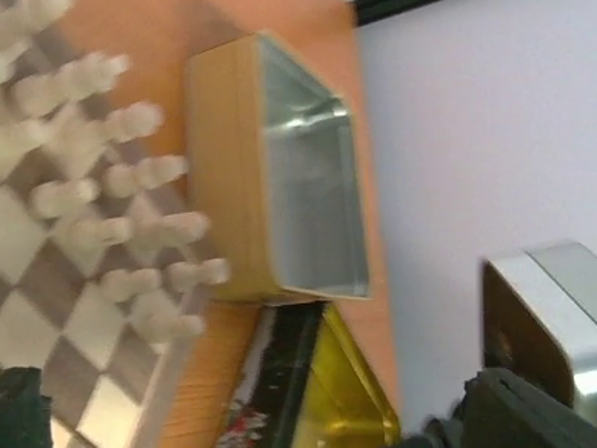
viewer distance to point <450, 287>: 77.7 cm
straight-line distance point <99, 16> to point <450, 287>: 56.7 cm
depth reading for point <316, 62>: 66.0 cm
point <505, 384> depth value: 8.7 cm
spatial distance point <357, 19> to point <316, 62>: 24.7 cm
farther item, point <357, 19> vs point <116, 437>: point <357, 19>
